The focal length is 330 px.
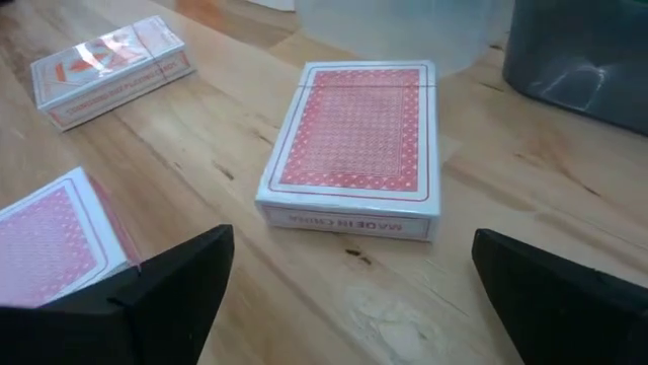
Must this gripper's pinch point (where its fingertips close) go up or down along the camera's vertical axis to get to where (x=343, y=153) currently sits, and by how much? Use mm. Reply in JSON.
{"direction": "up", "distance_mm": 30}

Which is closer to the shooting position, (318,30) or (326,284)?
(326,284)

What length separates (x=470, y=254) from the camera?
0.385 feet

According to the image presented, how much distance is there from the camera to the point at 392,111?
5.64 inches

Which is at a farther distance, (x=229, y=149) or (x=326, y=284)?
(x=229, y=149)

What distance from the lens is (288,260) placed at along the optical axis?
0.127 m

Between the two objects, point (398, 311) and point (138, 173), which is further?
point (138, 173)

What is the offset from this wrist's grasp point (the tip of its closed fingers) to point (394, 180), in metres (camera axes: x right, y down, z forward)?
(0.015, -0.019, 0.011)

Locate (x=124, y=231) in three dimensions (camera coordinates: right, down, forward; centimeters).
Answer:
(-8.8, 2.1, 14.5)

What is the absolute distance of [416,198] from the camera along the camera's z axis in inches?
4.48

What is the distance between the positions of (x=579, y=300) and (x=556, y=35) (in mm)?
116

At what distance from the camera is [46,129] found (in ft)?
0.679

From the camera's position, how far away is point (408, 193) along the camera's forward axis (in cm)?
11.6

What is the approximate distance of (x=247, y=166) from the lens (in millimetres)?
161

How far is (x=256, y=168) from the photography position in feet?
0.523

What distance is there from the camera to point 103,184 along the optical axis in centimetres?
16.8

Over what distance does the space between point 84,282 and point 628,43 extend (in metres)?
0.211

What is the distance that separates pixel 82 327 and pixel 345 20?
19.3cm

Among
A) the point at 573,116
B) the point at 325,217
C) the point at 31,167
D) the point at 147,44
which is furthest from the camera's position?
the point at 147,44

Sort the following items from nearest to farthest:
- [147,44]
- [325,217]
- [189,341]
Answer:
[189,341] → [325,217] → [147,44]

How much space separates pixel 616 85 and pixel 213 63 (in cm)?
22.2

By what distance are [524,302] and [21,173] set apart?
0.245 metres

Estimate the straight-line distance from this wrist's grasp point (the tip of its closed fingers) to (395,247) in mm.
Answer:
23

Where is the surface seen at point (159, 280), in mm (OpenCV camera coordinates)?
(-34, 20, 67)

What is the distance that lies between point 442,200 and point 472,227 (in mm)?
16

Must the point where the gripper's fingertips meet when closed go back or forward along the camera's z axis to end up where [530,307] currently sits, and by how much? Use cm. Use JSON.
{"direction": "back", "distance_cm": 2.8}

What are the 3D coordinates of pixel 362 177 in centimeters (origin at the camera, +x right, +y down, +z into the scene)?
(1.5, -0.2, 12.3)
